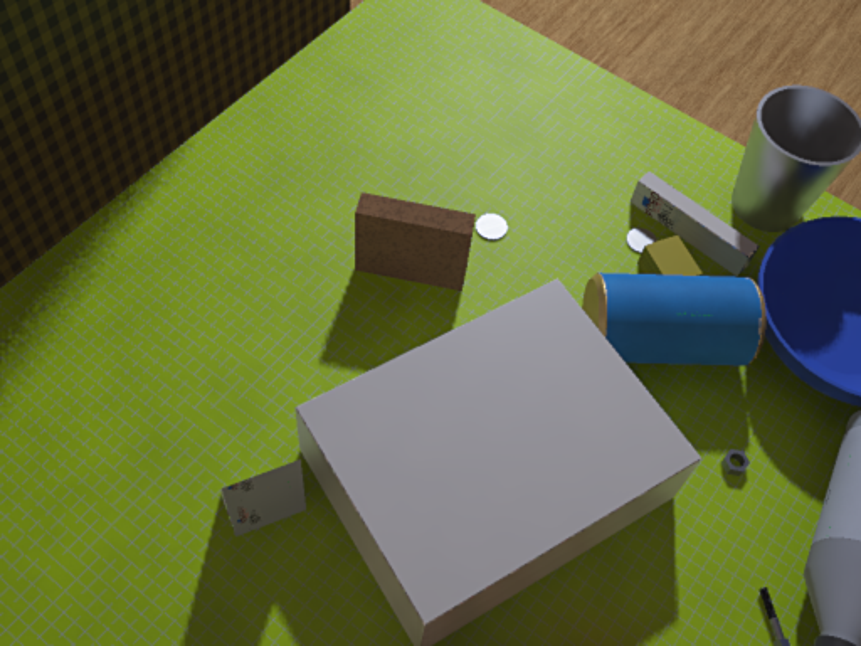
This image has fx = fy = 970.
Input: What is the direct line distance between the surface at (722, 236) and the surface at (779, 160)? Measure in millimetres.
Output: 73
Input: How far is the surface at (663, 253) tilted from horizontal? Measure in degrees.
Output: 1
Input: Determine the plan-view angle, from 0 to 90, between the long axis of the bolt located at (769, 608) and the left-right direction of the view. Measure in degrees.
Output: 81
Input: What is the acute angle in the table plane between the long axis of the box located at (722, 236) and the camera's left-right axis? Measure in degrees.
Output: 43
